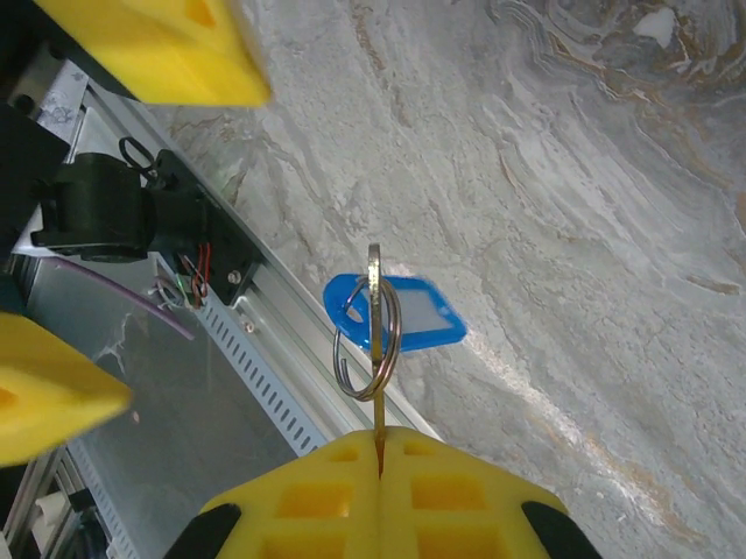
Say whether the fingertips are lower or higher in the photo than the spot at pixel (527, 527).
higher
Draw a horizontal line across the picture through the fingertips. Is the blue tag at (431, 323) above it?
yes
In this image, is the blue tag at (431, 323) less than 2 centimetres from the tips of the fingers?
no
